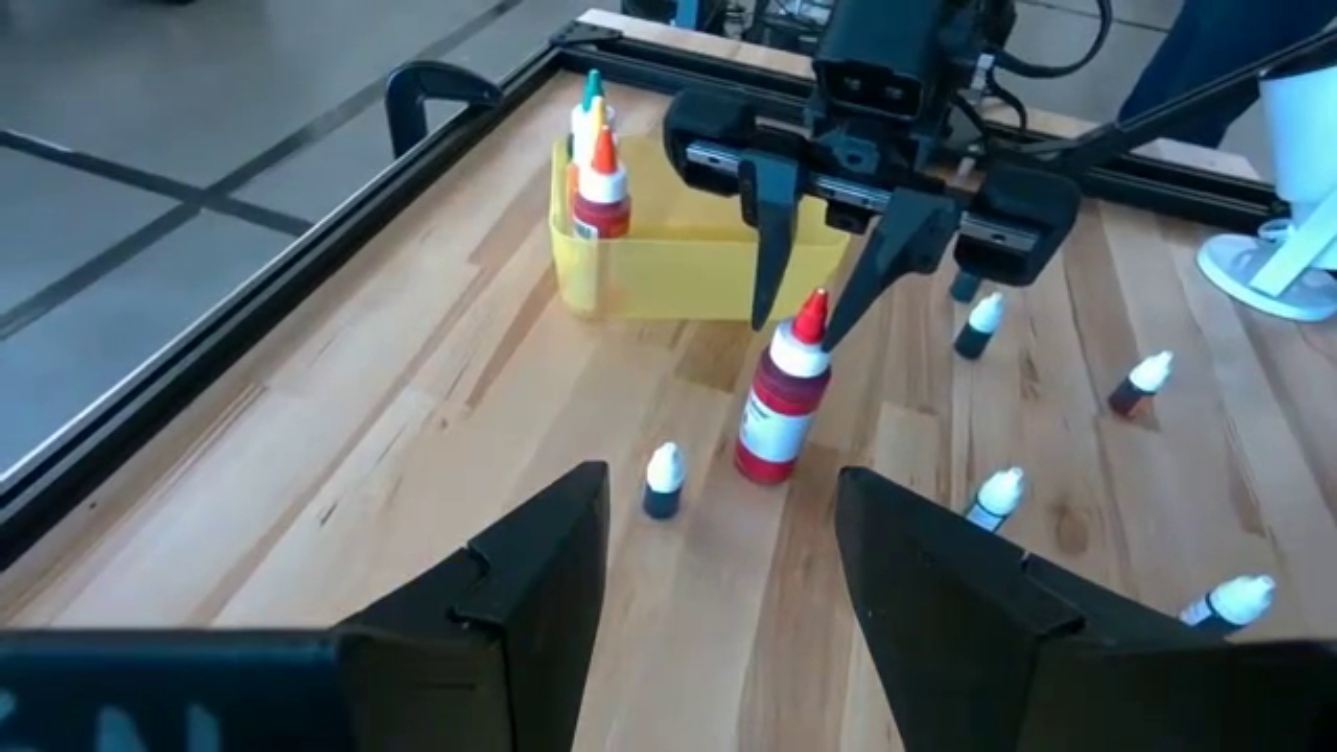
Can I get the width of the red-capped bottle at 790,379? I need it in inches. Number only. 1.3
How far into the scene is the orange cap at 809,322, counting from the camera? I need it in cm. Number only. 31.0
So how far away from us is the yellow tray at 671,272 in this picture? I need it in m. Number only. 0.423
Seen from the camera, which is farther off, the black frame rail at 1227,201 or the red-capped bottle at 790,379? black frame rail
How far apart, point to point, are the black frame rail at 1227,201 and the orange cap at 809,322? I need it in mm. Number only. 579
